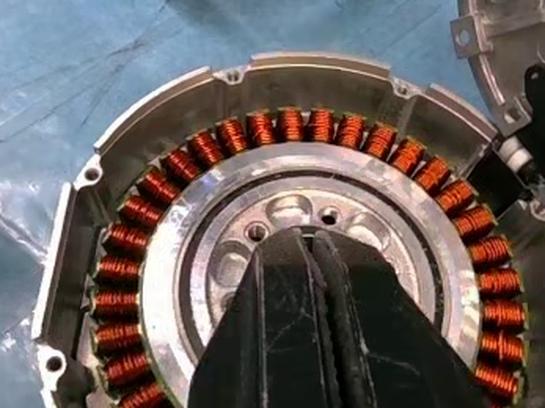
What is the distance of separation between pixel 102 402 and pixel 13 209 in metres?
0.06

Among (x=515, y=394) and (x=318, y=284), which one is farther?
(x=515, y=394)

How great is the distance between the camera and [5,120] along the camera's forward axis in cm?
15.3

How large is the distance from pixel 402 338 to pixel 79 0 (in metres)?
0.14

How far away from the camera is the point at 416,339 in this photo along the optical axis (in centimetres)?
6.7

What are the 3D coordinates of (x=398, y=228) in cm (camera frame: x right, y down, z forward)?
(2.3, 0.5, 11.6)

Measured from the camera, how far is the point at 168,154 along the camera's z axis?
0.12 meters

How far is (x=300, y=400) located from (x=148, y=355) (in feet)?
0.17

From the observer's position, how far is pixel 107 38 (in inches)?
6.51

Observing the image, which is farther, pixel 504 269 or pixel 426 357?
pixel 504 269

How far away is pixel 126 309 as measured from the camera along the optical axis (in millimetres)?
109

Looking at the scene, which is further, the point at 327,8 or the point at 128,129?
the point at 327,8

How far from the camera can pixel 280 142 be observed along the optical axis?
126 mm

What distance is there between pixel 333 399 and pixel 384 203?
61mm

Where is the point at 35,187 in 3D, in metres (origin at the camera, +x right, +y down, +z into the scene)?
(-0.057, -0.004, 0.146)

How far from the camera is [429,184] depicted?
123mm

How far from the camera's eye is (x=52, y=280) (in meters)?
0.10

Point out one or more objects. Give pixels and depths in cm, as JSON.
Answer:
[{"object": "silver-grey motor housing", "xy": [91, 267], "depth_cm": 11.4}]
